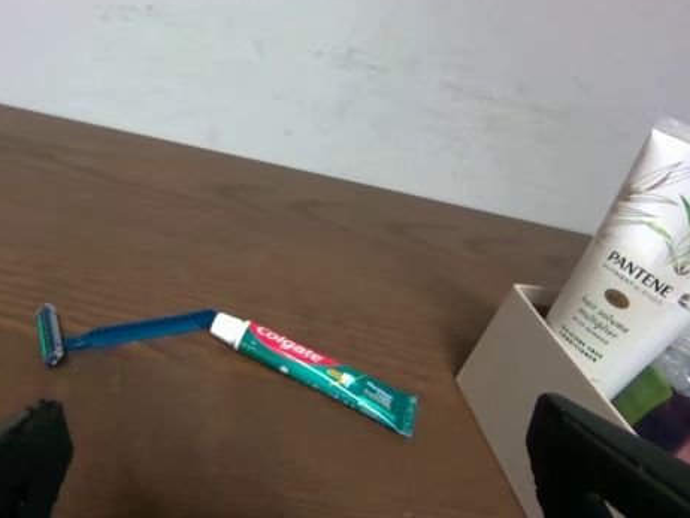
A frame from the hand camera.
- forward gripper travel left to the razor at x=129, y=332: 196 millimeters
- axial distance tip to the bottle at x=680, y=397: 127 millimeters
- lens-to-tube at x=674, y=251 distance: 235 millimeters
